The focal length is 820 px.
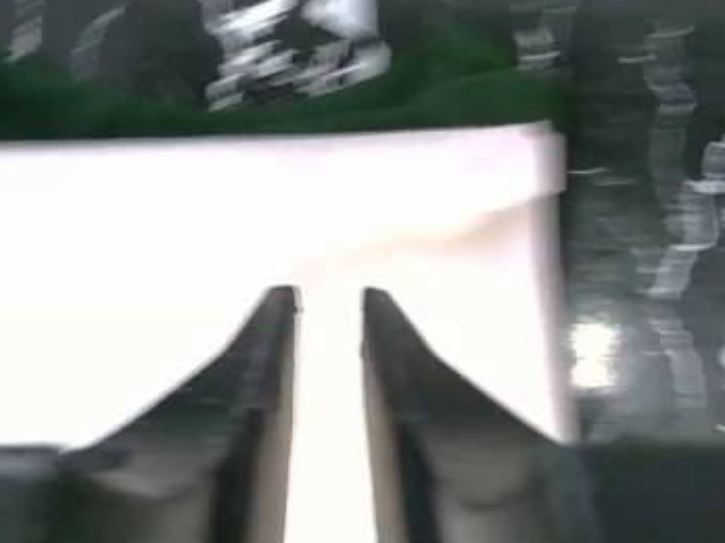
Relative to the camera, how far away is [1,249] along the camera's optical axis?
231mm

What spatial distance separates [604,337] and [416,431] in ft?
0.61

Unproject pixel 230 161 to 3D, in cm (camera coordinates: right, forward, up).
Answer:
(-3.5, 21.6, 2.9)

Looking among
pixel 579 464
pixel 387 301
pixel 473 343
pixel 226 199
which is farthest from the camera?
pixel 473 343

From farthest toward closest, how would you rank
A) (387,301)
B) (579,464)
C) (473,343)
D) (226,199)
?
(473,343), (226,199), (387,301), (579,464)

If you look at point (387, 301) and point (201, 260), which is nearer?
point (387, 301)

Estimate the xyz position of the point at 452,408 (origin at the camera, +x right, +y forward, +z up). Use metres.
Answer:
(0.010, 0.092, -0.015)

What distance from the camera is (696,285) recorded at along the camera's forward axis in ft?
0.82

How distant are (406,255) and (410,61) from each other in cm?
7.3

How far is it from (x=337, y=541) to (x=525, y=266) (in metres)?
0.11

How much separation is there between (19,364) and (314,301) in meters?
0.10

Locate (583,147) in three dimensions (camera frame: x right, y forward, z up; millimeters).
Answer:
(69, 254, 39)

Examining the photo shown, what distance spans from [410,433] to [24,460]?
0.06m

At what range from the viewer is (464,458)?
7.6 cm

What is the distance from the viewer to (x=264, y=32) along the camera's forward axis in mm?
270

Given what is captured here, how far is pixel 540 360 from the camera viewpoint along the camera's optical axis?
24.6 cm

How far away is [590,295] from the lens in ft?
0.85

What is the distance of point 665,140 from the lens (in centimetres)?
24.9

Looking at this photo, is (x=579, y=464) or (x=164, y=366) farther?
(x=164, y=366)

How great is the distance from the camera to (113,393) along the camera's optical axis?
10.03 inches

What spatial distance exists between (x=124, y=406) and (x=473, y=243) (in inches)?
4.72

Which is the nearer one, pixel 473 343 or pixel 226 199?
pixel 226 199

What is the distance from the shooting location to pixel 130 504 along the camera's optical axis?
4.3 cm
